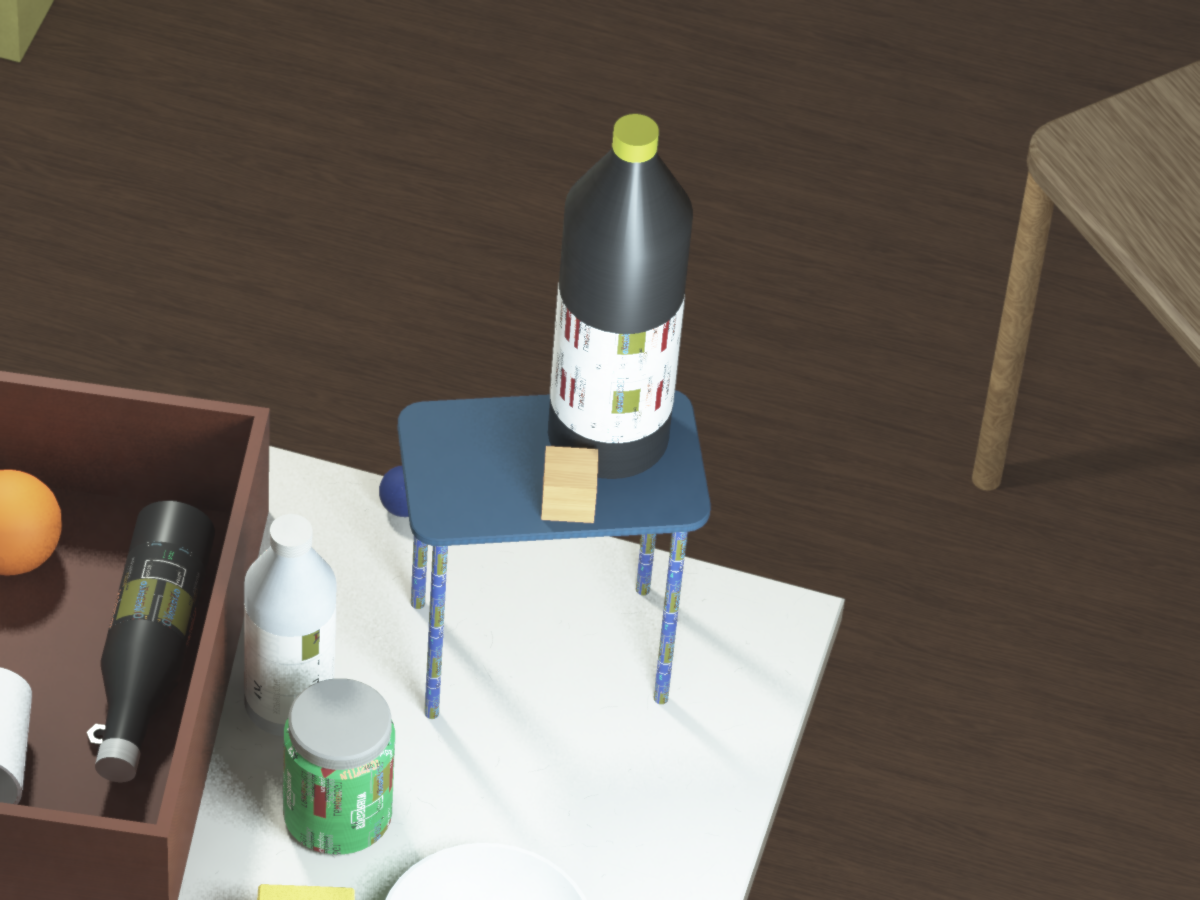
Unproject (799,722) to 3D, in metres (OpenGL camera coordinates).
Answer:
(0.149, -0.203, -3.480)

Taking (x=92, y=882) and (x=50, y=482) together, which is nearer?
(x=92, y=882)

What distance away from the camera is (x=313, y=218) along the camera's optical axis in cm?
467.6

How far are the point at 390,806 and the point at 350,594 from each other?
221 millimetres

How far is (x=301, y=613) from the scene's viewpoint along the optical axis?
3.338 metres

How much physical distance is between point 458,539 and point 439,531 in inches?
0.58

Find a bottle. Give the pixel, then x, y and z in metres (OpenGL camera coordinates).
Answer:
[150,627], at (-0.330, -0.130, -3.423)

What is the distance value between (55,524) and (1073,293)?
1.488 meters

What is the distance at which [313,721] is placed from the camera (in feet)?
10.852

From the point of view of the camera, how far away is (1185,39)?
491.8 centimetres

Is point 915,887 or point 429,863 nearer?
point 429,863

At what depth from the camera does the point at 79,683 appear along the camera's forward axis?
3.461 meters

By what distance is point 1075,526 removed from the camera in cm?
447.3

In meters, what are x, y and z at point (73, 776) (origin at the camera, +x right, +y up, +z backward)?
(-0.384, -0.238, -3.405)

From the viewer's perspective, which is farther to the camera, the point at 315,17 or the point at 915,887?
the point at 315,17

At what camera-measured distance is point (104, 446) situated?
3536mm

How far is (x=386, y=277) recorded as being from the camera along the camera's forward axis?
4.630 meters

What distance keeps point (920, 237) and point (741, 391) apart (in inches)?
11.21
